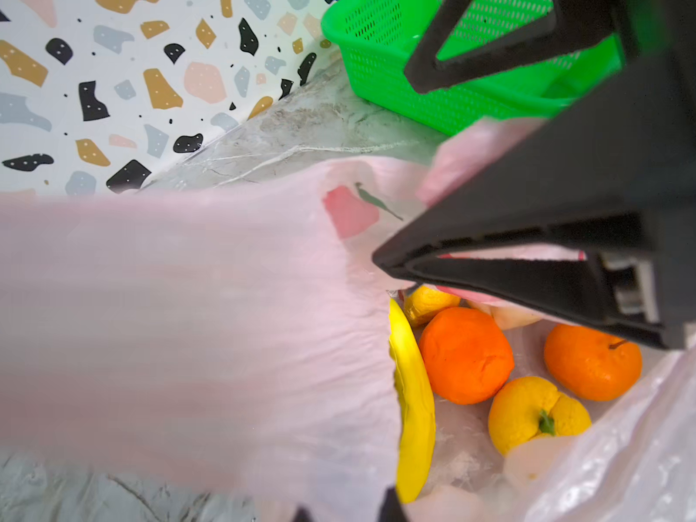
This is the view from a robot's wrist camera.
Which side of the banana at pixel (413, 397), left or right as the camera sees it, would you poke so that it slides closer to the yellow citrus at pixel (533, 413)?
Answer: Left.
To tow the yellow citrus at pixel (533, 413) over to the banana at pixel (413, 397), which way should the robot drag it, right or left?
Answer: Left.
